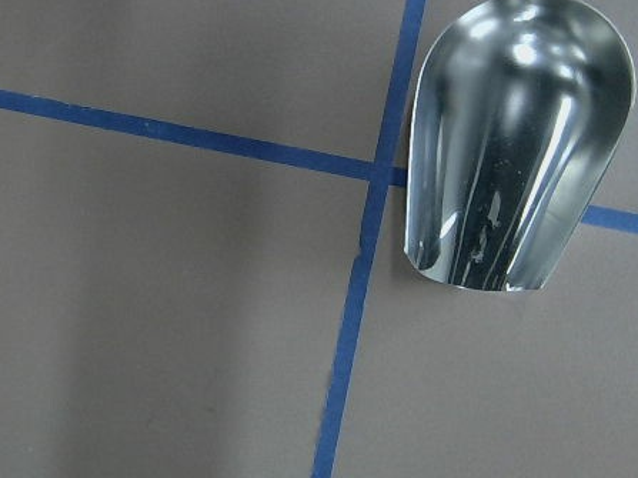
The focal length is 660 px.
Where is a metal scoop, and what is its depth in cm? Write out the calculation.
Pixel: (524, 100)
Edge pixels: (456, 21), (634, 90)
Size in pixels = sqrt((634 - 456)^2 + (90 - 21)^2) = 191 px
True size: about 8.6 cm
Distance from the camera = focal length * true size / size in pixels = 660 * 8.6 / 191 = 29.7 cm
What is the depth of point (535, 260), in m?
0.32
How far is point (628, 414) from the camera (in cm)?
33.6
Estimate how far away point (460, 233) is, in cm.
32.2
